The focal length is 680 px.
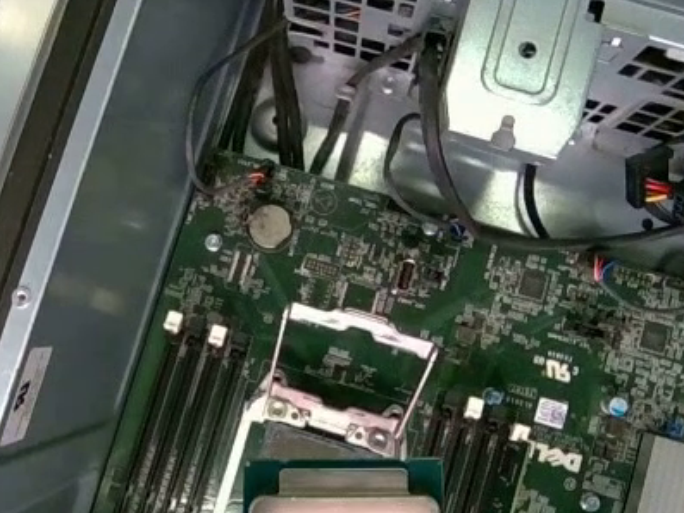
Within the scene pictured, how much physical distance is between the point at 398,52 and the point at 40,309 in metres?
0.200

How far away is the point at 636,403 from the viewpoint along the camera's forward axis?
12.30 inches

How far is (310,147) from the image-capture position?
34.0 centimetres

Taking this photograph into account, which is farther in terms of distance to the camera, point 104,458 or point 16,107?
point 16,107

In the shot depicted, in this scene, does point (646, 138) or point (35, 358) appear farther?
point (646, 138)

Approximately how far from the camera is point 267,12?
0.329 m

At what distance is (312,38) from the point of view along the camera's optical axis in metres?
0.326

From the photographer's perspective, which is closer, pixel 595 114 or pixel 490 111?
pixel 490 111

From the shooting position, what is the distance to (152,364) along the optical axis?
308 millimetres

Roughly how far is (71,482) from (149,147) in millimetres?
141

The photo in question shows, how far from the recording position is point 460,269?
12.53 inches

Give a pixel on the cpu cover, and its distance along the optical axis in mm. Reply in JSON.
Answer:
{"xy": [335, 319], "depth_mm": 306}

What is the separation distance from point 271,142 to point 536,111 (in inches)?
5.56

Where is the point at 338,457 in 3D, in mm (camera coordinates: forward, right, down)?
(302, -2, 89)

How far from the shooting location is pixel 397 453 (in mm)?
299

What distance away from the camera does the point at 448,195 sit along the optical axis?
275mm

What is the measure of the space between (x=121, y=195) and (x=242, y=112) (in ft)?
0.405

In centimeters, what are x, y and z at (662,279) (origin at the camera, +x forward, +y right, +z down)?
(32.0, 14.6, 1.1)
